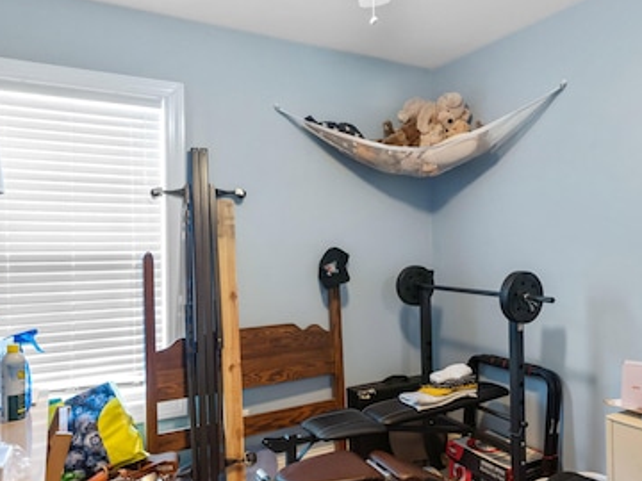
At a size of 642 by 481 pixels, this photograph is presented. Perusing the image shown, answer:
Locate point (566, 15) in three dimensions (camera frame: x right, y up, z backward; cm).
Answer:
(128, 117, -276)

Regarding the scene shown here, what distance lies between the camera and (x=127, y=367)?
3089 mm

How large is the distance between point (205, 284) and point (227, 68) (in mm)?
1245

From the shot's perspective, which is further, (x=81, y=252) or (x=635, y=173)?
(x=81, y=252)

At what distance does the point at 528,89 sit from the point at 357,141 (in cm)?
102

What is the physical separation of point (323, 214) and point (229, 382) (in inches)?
45.2

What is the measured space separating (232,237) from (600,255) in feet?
6.15

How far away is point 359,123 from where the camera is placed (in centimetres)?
363

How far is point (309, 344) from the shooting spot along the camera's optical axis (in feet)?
10.9

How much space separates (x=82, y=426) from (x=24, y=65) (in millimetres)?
1673

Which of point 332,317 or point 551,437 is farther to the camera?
point 332,317

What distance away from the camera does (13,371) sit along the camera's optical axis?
193 centimetres

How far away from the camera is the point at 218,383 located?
289cm

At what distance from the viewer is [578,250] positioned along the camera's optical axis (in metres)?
2.71

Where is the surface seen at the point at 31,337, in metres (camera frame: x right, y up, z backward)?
(-1.15, -0.40, -2.46)

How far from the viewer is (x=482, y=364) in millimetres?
3292

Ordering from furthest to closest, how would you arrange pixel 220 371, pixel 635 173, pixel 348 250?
pixel 348 250 > pixel 220 371 > pixel 635 173

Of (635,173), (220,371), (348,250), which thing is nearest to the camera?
(635,173)

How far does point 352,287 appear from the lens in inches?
140

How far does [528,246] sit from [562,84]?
89cm

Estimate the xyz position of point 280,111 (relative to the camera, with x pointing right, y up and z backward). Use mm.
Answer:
(-218, 758, -3363)

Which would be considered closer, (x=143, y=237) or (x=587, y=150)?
(x=587, y=150)

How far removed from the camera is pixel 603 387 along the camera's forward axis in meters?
2.57
